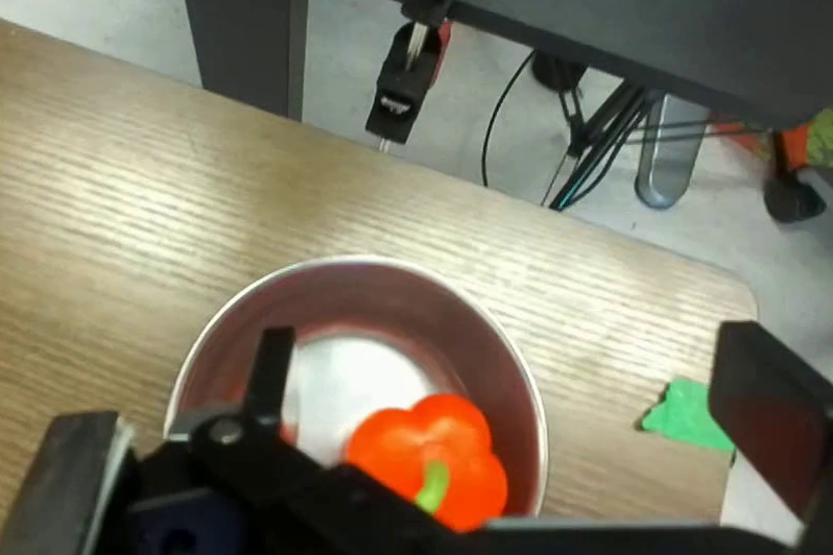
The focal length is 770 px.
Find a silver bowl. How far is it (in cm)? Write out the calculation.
Pixel: (401, 341)
Edges: (203, 330), (542, 408)
Size in the image = sqrt((542 - 203)**2 + (408 - 330)**2) = 348 px
Physical size ~ 12.5 cm
Depth = focal length * physical size / size in the image = 770 * 12.5 / 348 = 27.7 cm
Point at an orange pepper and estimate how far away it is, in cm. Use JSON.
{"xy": [420, 449], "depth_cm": 25.2}
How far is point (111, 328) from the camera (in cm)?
29.3
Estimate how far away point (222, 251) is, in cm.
30.3
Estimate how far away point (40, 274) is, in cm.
29.5
